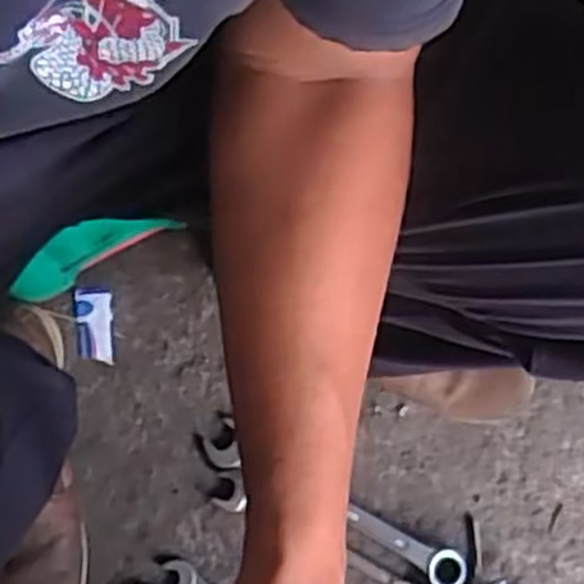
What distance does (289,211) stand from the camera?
38.3 cm

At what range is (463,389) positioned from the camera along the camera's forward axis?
0.777 m

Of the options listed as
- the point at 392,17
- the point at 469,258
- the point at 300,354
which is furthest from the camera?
the point at 469,258

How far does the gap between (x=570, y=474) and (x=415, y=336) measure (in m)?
0.363

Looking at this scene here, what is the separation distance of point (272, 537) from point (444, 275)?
149 millimetres

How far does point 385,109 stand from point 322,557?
0.189 metres

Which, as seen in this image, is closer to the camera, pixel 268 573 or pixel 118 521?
pixel 268 573

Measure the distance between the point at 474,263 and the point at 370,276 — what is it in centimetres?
5.2

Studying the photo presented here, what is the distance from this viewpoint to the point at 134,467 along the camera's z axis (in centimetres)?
81.5

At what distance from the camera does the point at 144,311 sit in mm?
835

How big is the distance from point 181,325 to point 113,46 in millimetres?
496

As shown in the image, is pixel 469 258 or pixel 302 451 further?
pixel 469 258

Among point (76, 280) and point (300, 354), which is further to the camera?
point (76, 280)

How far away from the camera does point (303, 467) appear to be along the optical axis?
0.375 m

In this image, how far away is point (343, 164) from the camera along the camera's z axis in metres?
0.383

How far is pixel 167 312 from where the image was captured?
0.836 m

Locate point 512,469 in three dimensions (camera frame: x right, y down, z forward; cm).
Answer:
(19.8, 15.9, 81.7)

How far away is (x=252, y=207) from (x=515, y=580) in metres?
0.544

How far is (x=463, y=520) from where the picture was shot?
0.813 meters

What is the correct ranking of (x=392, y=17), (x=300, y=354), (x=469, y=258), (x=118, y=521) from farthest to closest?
1. (x=118, y=521)
2. (x=469, y=258)
3. (x=300, y=354)
4. (x=392, y=17)

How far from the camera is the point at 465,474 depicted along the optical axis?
81.8 centimetres

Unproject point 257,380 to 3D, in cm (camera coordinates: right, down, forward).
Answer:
(-1.5, 3.8, 39.0)

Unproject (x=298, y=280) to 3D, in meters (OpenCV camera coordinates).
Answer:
(0.003, -0.005, 0.384)
